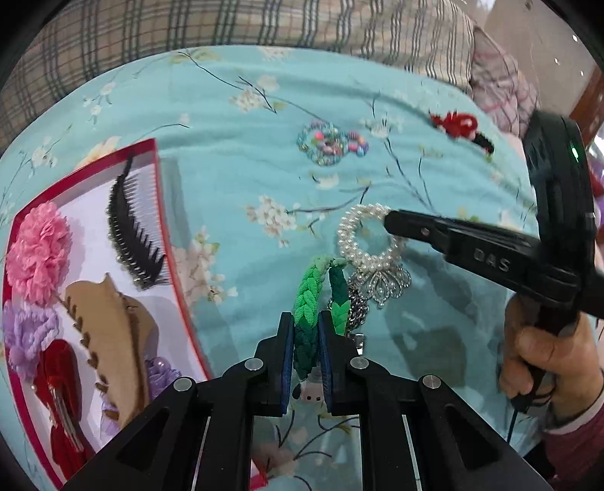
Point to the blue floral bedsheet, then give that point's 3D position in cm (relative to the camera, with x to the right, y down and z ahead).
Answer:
(234,150), at (-5.9, -8.3, 19.0)

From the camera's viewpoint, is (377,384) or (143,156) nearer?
(377,384)

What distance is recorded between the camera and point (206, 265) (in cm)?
15.3

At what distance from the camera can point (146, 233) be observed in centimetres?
16.2

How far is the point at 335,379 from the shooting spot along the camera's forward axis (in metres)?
0.068

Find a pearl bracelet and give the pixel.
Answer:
(365,242)

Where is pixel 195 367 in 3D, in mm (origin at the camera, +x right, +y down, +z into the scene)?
(-70, 79, 128)

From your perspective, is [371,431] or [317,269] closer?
[371,431]

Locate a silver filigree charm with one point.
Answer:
[382,286]

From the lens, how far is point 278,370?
7.1 cm

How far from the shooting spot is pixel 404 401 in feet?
0.181

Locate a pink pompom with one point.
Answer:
(37,249)

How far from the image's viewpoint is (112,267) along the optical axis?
0.145 meters

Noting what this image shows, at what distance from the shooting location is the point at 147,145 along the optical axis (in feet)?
0.601

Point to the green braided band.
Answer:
(308, 303)

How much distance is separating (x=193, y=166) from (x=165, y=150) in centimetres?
4.8

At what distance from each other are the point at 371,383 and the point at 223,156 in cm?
19.6

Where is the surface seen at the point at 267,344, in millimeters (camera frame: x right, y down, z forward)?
(-14, 39, 88)

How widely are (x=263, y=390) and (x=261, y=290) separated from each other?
8.7 cm

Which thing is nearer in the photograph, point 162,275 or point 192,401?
point 192,401

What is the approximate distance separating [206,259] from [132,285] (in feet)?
0.222

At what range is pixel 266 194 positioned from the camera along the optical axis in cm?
17.7
